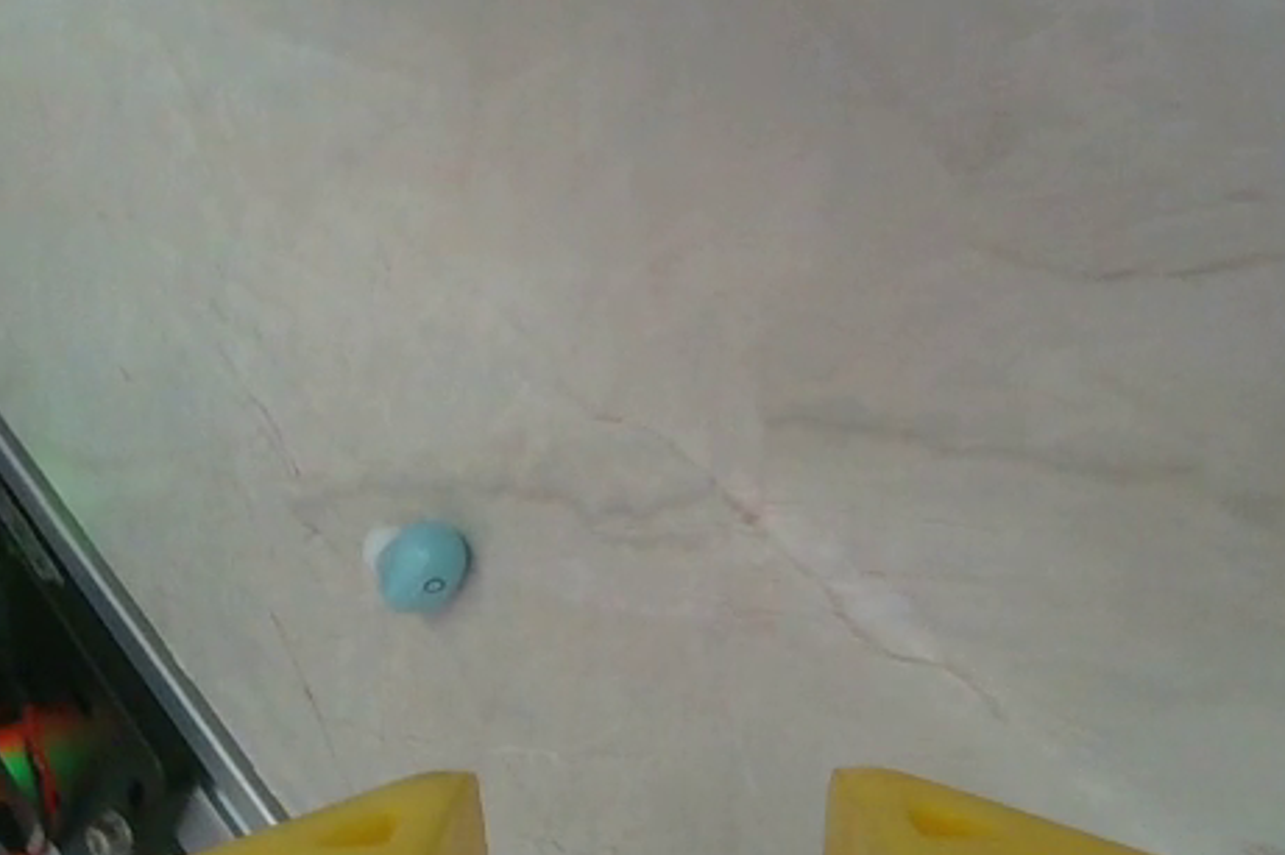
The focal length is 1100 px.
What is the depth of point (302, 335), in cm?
25.4
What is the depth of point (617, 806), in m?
0.212
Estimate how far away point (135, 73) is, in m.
0.284
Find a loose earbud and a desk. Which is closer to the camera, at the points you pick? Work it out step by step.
Loose earbud: at (419, 566), depth ≈ 22.3 cm
Desk: at (1010, 162), depth ≈ 15.8 cm
Depths: 15.8 < 22.3
Closer: desk
